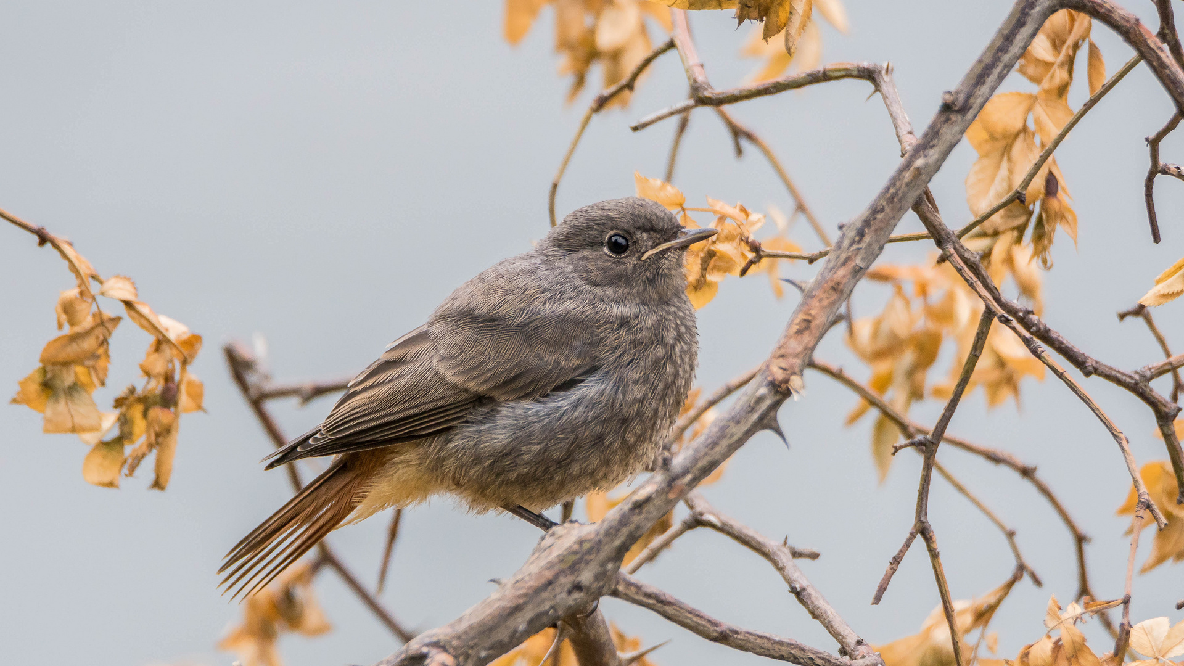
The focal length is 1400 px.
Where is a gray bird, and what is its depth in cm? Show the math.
Pixel: (507, 386)
Edge pixels: (219, 571), (713, 234)
Size in the image = √((713 − 219)² + (571 − 234)²) = 598 px
True size ≈ 14.7 cm
Depth = focal length × true size / size in the image = 1400 × 14.7 / 598 = 34.4 cm
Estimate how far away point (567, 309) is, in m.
0.36
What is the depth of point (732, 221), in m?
0.31
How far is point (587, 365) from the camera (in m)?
0.34
